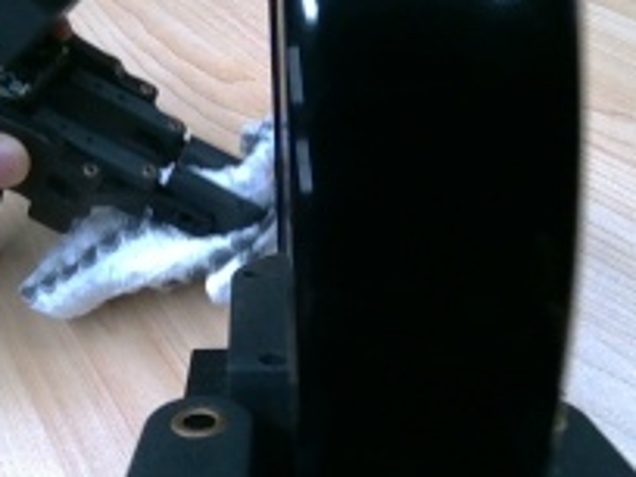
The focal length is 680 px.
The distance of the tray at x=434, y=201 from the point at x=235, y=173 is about 21.8 cm.
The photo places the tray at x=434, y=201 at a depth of 4.8 cm.
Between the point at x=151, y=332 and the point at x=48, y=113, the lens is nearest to the point at x=48, y=113.
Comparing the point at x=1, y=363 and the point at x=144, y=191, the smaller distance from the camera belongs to the point at x=144, y=191.
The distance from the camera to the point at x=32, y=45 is 21.3 cm.
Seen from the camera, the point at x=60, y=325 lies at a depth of 28.4 cm.
